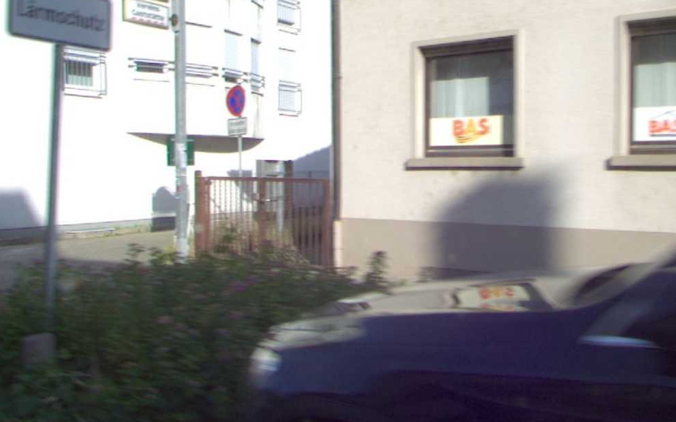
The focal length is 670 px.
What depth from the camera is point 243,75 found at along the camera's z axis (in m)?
20.5

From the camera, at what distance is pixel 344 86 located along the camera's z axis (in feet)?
30.9

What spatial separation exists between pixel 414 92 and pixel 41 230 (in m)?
11.3

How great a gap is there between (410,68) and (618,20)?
8.95ft

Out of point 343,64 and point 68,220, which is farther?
point 68,220

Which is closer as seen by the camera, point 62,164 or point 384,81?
point 384,81

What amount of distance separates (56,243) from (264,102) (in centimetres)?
858

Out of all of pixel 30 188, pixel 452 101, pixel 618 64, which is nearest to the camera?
pixel 618 64

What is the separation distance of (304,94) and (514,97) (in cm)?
1574

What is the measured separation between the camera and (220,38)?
19.5 m

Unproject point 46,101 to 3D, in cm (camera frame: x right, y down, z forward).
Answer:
(-679, -250, 1653)

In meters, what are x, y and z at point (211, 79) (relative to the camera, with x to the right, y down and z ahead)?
(-3.54, -3.60, 19.48)

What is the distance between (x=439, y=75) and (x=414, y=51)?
1.87ft

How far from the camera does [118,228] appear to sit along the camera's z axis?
17607 millimetres

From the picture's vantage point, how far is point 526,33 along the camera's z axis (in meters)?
7.68

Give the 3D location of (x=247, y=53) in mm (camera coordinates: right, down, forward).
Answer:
(-2684, -4612, 20605)

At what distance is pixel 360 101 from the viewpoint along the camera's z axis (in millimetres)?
9260

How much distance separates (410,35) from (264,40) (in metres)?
13.9

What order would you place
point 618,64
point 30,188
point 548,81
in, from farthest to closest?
point 30,188 → point 548,81 → point 618,64

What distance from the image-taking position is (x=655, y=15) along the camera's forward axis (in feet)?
22.1

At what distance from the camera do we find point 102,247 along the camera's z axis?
46.2 feet

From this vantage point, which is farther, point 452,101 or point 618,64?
point 452,101

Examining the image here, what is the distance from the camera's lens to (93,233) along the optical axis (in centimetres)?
1713
